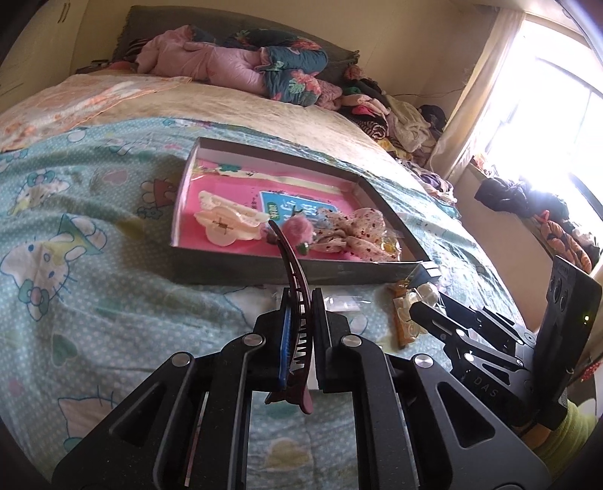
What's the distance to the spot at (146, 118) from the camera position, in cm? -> The spot at (146, 118) sits about 34.2 centimeters away.
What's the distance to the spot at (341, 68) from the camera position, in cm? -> The spot at (341, 68) sits about 164.8 centimeters away.
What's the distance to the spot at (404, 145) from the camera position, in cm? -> The spot at (404, 145) sits about 164.2 centimeters away.
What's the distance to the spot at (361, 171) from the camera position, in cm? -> The spot at (361, 171) sits about 56.8 centimeters away.
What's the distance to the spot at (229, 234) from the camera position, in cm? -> The spot at (229, 234) sits about 21.1 centimeters away.
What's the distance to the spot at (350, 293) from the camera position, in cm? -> The spot at (350, 293) sits about 22.8 centimeters away.
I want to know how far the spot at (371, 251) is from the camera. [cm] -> Close to 24.7 centimeters.
